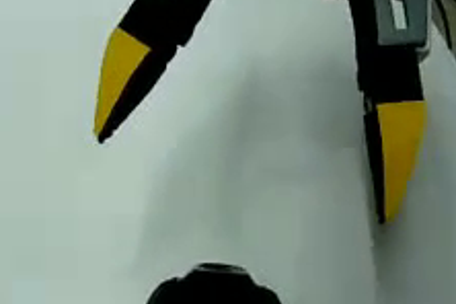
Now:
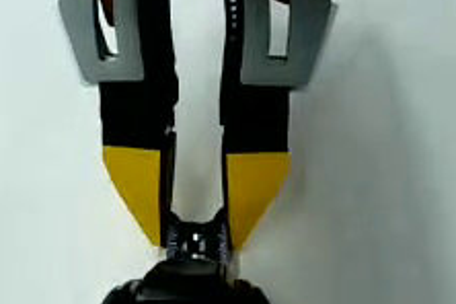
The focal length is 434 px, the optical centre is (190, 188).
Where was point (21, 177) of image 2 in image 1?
[74, 197]
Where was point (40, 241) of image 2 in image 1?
[87, 252]
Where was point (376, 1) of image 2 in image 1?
hidden
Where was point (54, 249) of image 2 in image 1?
[99, 260]
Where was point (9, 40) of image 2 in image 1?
[68, 76]
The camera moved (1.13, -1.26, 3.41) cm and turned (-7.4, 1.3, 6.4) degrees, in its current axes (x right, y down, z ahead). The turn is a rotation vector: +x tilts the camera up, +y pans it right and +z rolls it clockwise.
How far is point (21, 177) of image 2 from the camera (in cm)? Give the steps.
Same point in image 1: (74, 197)
Lens distortion: too large to triangulate
Depth by eye ≈ 19.9 cm
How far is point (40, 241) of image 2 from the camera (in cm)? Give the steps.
Same point in image 1: (87, 252)
Lens distortion: too large to triangulate
Depth by eye ≈ 18.0 cm
